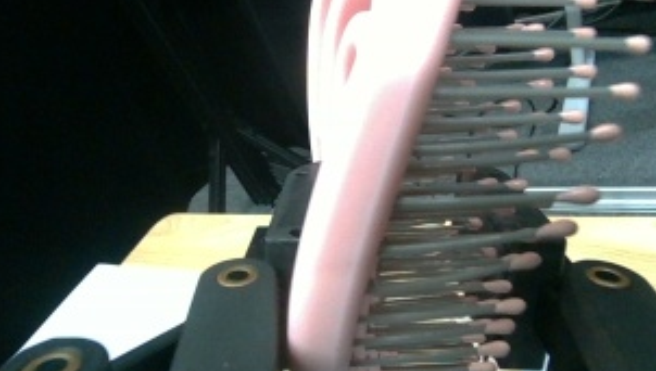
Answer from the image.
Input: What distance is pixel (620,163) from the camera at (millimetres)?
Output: roughly 1099 mm
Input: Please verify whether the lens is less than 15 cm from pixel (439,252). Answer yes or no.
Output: yes
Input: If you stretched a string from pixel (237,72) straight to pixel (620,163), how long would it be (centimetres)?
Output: roughly 103.0 cm
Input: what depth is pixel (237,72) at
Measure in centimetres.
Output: roughly 135.9 cm
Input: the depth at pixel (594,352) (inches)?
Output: roughly 2.4 in
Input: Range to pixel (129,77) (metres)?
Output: roughly 1.295 m
